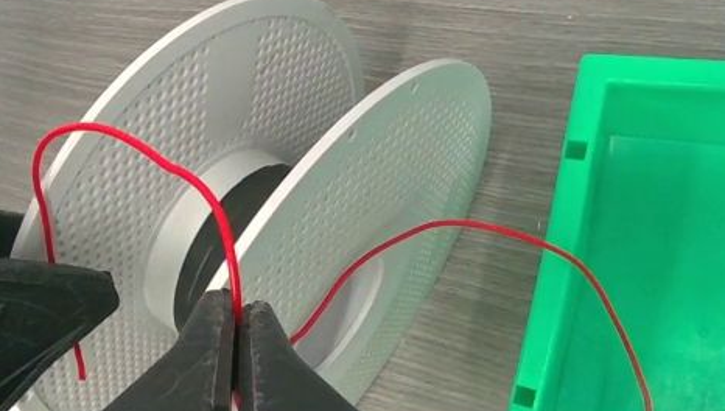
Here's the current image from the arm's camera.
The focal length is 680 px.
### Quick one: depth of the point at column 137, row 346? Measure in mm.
240 mm.

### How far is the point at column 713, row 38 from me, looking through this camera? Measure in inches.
12.5 in.

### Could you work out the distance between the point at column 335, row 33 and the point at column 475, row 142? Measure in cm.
6.8 cm.

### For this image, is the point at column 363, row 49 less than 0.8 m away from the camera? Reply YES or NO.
YES.

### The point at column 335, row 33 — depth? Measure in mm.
261 mm.

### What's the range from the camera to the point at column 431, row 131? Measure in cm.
22.1 cm.

